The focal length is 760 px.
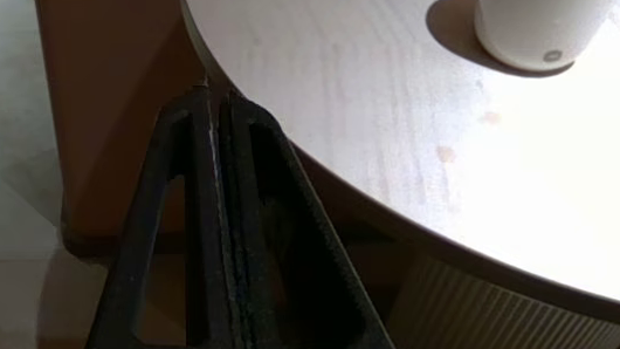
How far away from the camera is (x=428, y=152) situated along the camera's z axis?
0.447m

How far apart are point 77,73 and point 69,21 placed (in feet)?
0.282

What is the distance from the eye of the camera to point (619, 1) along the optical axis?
56.0 centimetres

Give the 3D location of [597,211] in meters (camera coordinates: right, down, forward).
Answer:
(0.144, 0.018, 0.433)

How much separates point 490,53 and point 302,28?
0.118 m

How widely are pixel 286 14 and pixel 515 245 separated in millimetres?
212

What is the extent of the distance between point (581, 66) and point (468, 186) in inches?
5.29

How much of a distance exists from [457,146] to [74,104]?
0.690m

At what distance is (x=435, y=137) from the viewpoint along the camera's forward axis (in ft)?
1.495

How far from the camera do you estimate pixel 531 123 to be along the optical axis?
0.472 metres

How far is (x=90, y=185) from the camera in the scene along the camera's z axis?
3.735ft

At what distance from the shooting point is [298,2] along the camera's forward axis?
0.527 meters

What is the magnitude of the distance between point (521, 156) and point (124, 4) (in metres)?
0.594

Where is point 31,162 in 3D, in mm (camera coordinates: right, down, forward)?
(-510, -22, 1323)

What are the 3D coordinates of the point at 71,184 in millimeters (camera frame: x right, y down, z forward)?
(-368, 16, 1129)

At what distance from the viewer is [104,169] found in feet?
3.663

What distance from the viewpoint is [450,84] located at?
48.6 centimetres

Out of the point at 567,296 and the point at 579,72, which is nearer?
the point at 567,296

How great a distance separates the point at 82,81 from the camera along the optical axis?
980 mm
